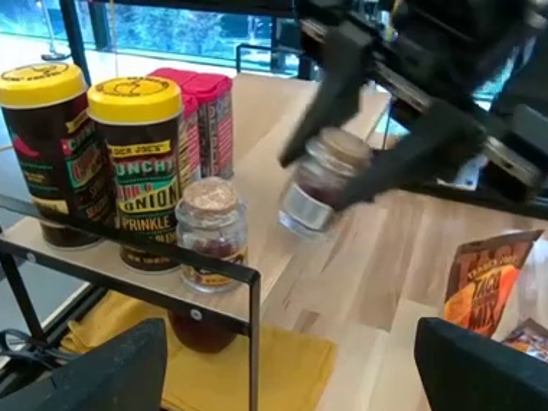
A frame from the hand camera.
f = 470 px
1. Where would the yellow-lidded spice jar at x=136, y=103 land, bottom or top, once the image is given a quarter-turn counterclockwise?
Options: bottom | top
bottom
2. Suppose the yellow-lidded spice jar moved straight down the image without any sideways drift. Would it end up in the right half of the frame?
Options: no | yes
no
